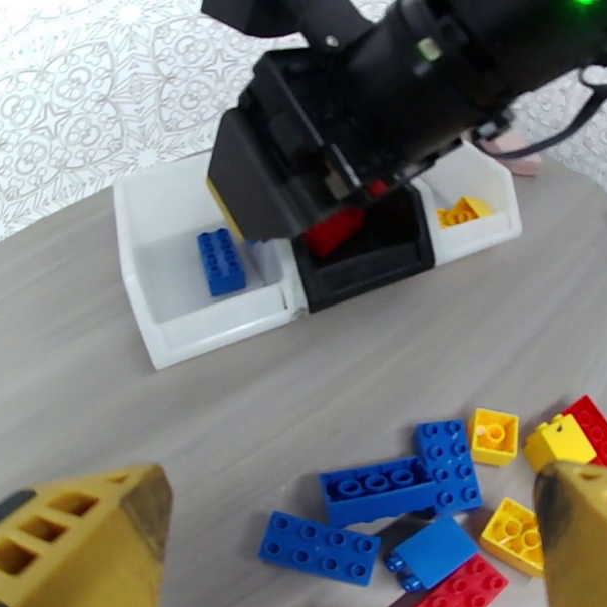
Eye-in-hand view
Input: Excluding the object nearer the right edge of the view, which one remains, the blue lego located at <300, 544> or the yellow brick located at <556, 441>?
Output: the blue lego
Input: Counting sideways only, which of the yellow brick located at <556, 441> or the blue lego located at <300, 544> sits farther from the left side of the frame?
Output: the yellow brick
